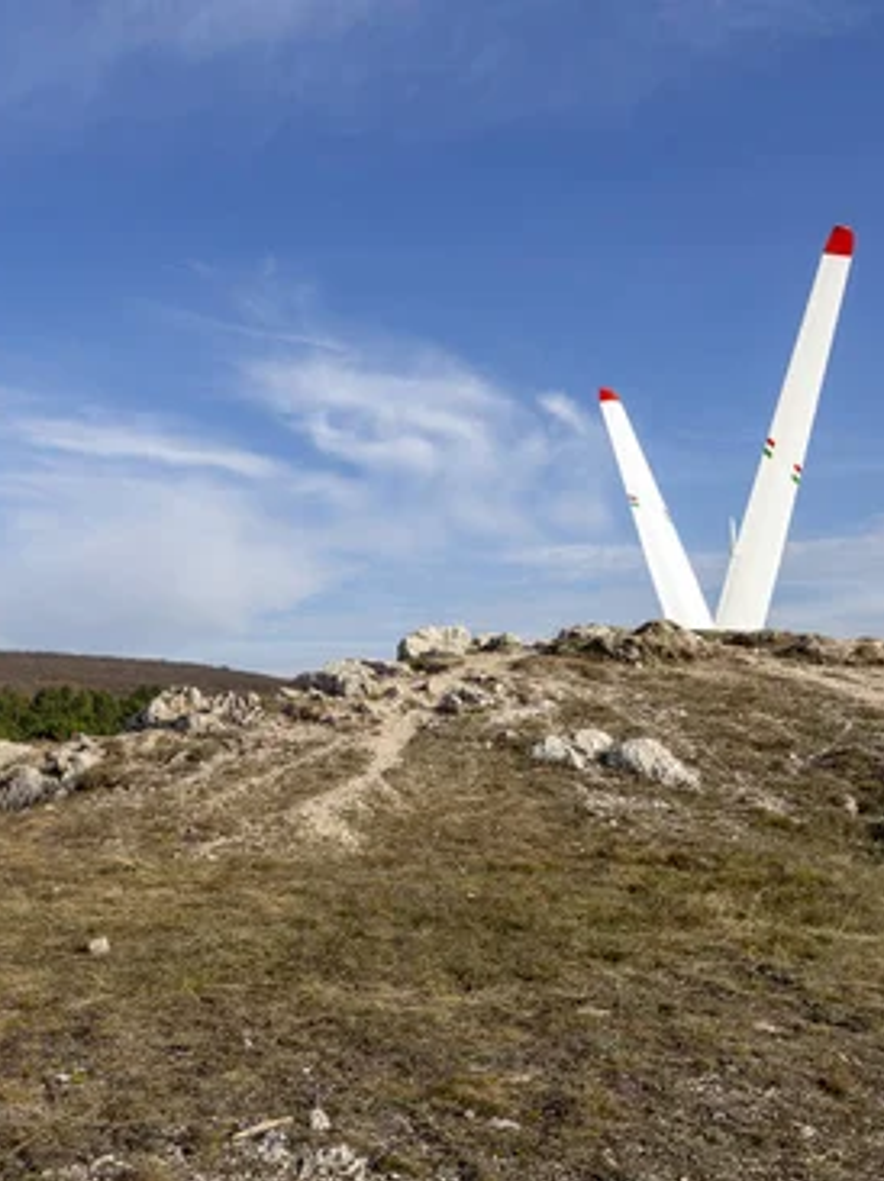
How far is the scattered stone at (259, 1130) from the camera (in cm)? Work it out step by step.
Edges: (231, 1139), (294, 1118)
True size ≈ 29.1 cm
Size in the image = √((294 − 231)² + (1139 − 1118)²) = 66 px
Focal length ≈ 1200 px
Distance = focal length × true size ÷ size in the image = 1200 × 29.1 ÷ 66 = 529.1 cm
